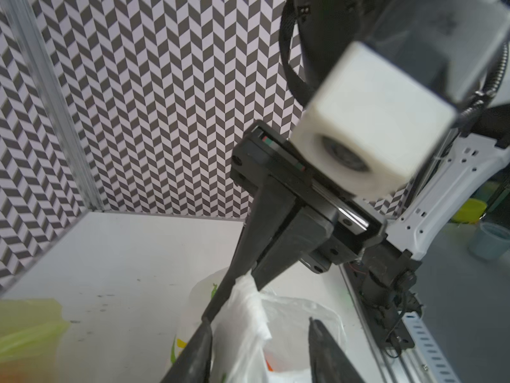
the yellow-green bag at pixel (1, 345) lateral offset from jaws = left by 27 cm
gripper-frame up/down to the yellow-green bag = down by 14 cm
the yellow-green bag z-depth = 23 cm
